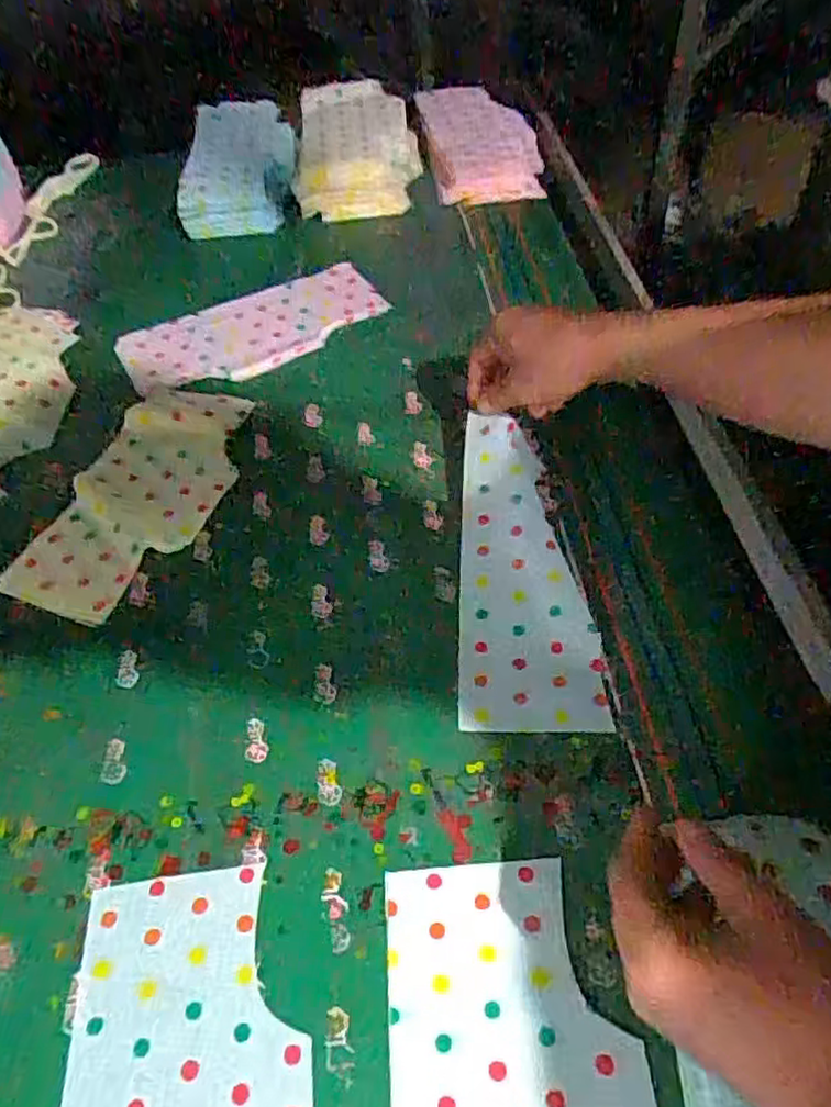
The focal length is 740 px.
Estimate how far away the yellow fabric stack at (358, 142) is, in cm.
101.1
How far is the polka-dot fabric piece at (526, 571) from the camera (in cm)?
59.2
